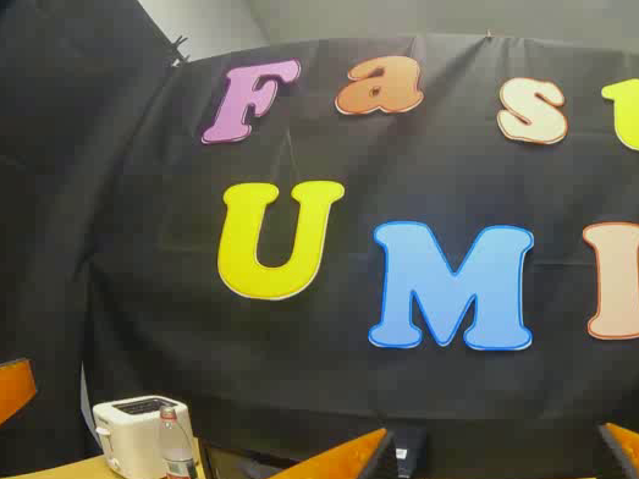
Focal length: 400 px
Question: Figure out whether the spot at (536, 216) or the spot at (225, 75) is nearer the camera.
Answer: the spot at (536, 216)

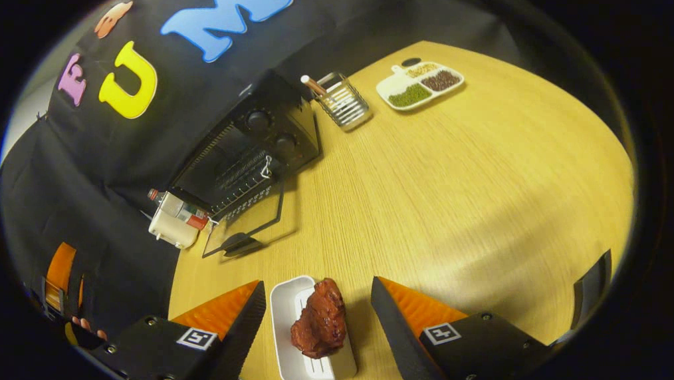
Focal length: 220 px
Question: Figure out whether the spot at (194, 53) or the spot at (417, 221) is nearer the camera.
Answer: the spot at (417, 221)

